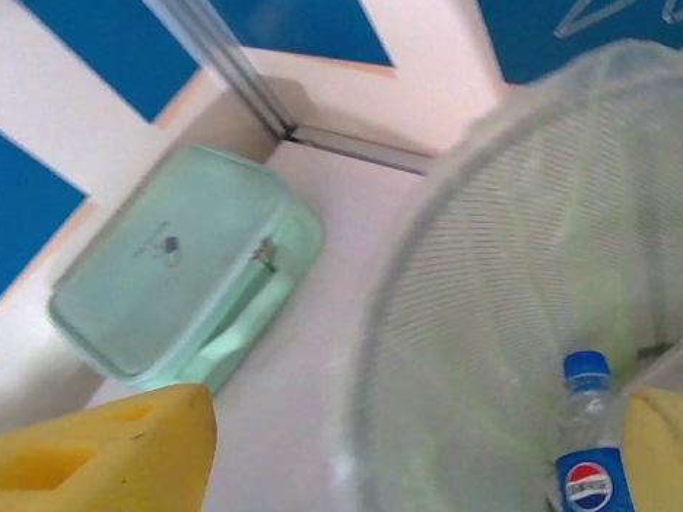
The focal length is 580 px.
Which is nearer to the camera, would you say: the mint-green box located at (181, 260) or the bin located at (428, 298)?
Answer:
The bin.
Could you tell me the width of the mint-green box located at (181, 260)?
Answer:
That'd be about 25.2cm.
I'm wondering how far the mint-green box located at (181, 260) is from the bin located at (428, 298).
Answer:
Estimated: 41.8cm.
